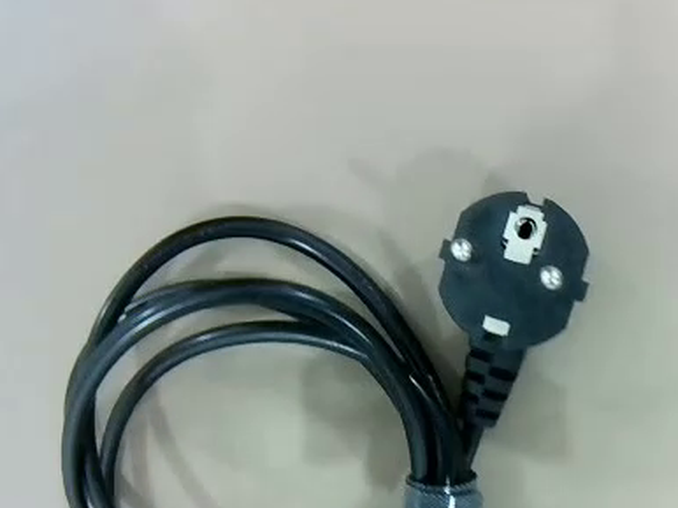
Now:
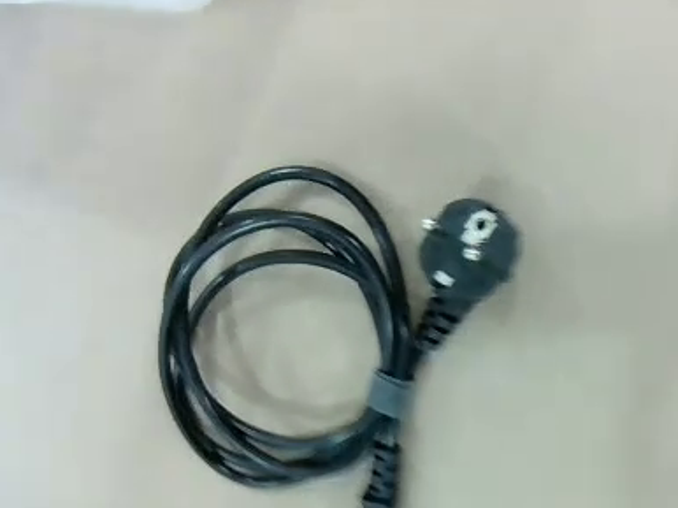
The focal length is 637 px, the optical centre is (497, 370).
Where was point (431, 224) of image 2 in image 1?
moved
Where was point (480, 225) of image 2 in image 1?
moved
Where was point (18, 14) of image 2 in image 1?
out of view
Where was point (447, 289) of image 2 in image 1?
moved
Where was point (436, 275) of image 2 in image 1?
moved
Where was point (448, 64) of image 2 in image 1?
out of view
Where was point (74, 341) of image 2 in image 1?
out of view
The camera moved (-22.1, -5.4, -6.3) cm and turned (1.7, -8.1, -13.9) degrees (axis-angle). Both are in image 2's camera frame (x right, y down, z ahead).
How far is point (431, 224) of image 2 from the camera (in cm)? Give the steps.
Same point in image 1: it moved, so can't triangulate
Depth by eye ≈ 22.2 cm
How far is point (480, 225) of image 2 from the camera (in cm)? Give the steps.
Same point in image 1: it moved, so can't triangulate
Depth by eye ≈ 21.9 cm
